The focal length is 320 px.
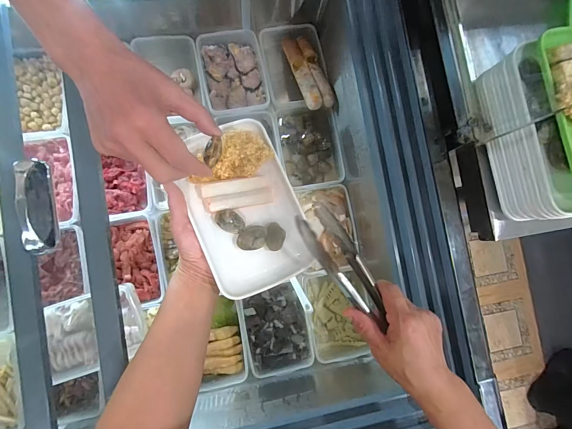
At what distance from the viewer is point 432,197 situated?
47.2 centimetres

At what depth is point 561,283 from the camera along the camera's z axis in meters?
1.412

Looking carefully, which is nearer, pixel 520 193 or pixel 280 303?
pixel 520 193

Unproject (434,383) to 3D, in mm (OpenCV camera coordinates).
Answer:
(148, 169, 320)

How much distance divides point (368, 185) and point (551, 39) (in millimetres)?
296

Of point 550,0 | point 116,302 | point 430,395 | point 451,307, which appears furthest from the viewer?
point 550,0

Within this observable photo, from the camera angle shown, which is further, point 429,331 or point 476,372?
point 476,372

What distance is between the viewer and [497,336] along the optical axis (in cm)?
127.9

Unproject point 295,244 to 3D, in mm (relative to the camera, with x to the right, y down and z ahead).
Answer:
(12, 38, 414)

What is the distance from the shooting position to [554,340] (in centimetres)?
146.0

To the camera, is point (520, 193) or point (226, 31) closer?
point (520, 193)

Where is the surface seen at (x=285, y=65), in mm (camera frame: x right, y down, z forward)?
(-1, -342, 736)

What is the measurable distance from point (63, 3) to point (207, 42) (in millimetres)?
465

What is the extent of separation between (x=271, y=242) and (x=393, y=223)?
0.221m

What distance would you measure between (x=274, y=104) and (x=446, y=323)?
526 mm

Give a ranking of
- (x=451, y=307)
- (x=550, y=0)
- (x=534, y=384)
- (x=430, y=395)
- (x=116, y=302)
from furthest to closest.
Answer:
(x=534, y=384)
(x=550, y=0)
(x=451, y=307)
(x=116, y=302)
(x=430, y=395)

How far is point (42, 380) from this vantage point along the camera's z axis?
40.3cm

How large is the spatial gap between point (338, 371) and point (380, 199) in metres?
0.362

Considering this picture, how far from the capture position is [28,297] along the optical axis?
404mm

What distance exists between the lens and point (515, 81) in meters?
0.378

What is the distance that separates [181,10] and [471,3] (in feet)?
1.852

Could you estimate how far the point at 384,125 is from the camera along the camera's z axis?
0.518 meters

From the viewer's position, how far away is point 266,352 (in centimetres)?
64.8
